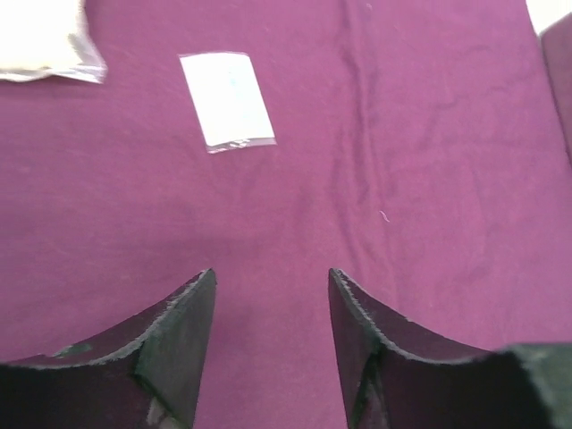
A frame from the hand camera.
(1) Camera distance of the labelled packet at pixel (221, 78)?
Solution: 241 mm
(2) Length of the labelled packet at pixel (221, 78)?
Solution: 71 mm
